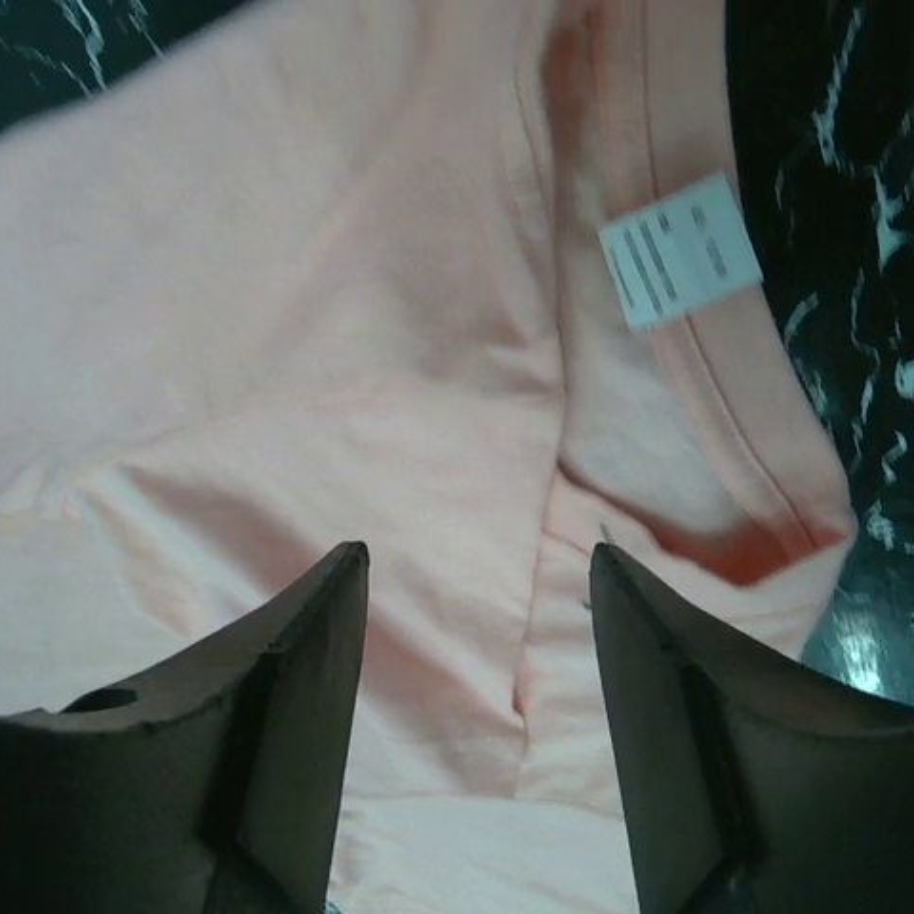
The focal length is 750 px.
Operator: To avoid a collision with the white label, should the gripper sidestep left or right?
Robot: left
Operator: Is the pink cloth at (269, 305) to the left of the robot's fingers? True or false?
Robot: true
